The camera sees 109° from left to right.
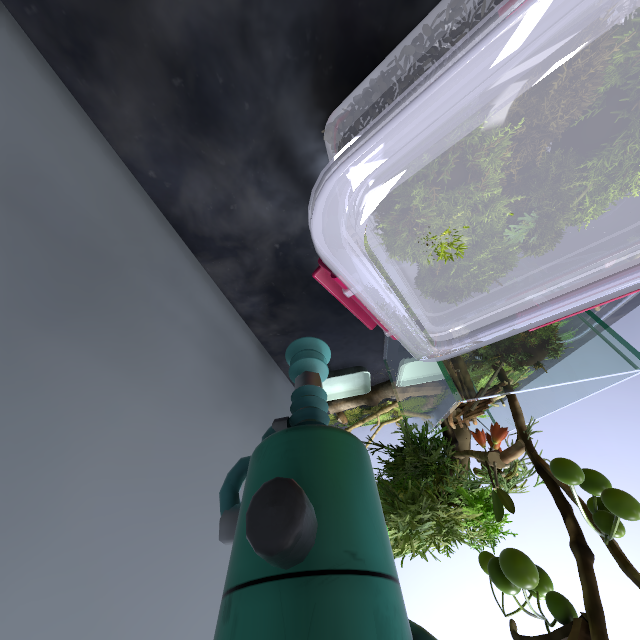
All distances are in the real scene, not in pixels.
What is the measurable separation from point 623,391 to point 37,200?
162.3cm

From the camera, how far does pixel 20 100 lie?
0.132m

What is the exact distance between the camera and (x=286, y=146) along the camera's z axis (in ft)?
0.620

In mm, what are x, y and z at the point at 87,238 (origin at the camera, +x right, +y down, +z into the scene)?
(-159, -56, 154)

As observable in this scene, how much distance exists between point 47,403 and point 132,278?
10.2cm

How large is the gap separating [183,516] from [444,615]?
98.0 cm

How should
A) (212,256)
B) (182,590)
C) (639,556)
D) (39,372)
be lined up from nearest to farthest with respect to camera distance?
(39,372)
(182,590)
(212,256)
(639,556)

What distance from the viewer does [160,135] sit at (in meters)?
0.174

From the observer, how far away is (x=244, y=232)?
9.55 inches

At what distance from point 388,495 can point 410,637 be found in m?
0.196

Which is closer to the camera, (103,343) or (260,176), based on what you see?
(103,343)

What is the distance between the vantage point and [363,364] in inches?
20.58

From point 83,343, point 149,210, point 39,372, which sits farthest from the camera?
point 149,210

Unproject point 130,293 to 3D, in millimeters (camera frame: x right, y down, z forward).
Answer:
(-150, -21, 177)

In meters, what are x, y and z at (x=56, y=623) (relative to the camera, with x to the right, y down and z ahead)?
(-0.121, 0.139, 0.103)

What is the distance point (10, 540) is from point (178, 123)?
0.255 meters

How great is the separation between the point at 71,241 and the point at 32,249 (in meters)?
0.023

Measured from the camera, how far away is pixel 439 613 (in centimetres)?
66.4

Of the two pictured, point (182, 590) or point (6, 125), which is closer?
point (6, 125)

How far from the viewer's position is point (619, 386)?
91.4 centimetres

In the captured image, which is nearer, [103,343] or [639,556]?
[103,343]

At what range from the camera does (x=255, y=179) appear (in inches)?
8.07

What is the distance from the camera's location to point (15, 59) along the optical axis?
13.4 cm
